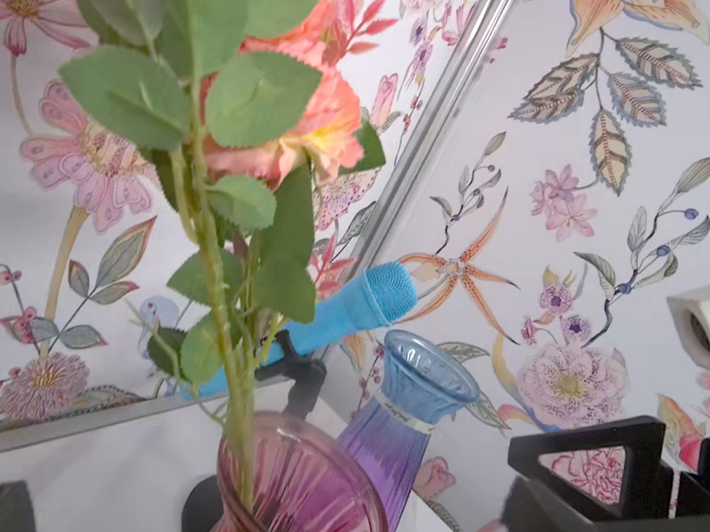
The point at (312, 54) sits 17.5 cm from the camera.
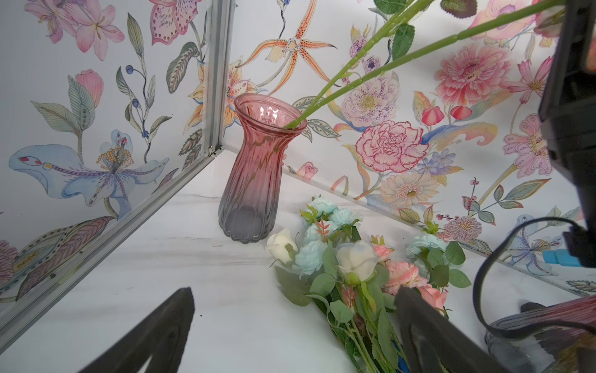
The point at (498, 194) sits 50.5 cm from the camera.
